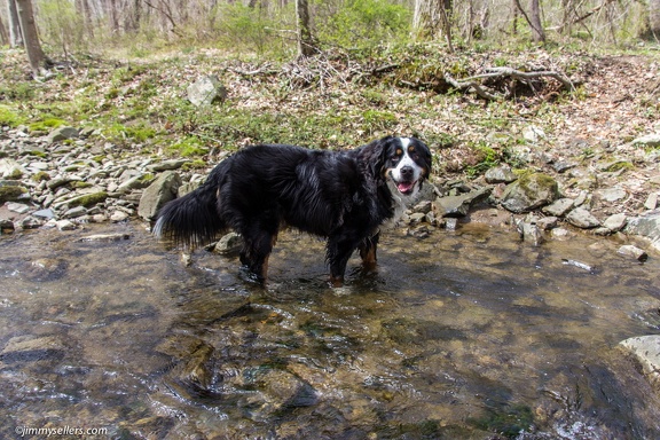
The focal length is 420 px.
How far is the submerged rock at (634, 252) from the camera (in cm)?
499.6
